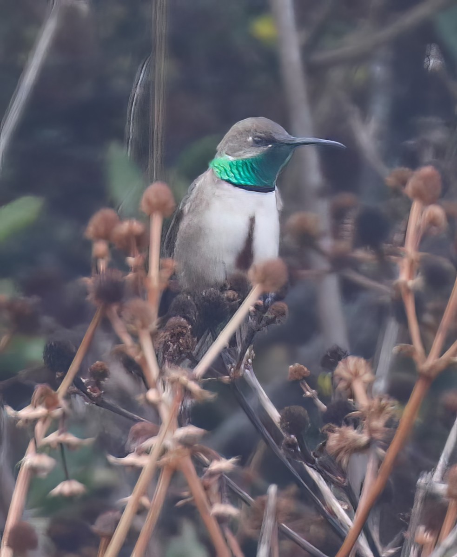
Q1. How far from the camera would you say the perched hummingbird at (233,206) is (millimetres)? A rough figure will do. Don't use digits.
A1. three hundred ninety-four millimetres

Q2. What depth does the camera see the green leaf at (124,181) at (millimetres)? A rough figure will do. Don't use digits.
A2. three hundred seventy-three millimetres

Q3. How far back is the spot at pixel (209,198) relative to the dried plant stem at (155,261), as seen by the camera (millimetres)? A rough figure will do. Don't use digits.
A3. eighty millimetres

Q4. What's the depth to the thin brown stem at (227,332) (millimetres)? A rough figure will do. Don't use digits.
A4. three hundred one millimetres

Q5. Find the real distance, not the image one, between the thin brown stem at (227,332) and the green leaf at (124,181). (Unit: millimetres) A rough figure will do. Don't use digits.
A5. ninety-five millimetres

Q6. How far is the spot at pixel (122,3) from where the picture was taken (millimetres)? A rough figure will do. Don't use digits.
A6. three hundred seventy-five millimetres

Q7. Need depth of the spot at pixel (263,157) from the camera. (Unit: millimetres) A rough figure will do. Don't use digits.
A7. three hundred eighty-three millimetres

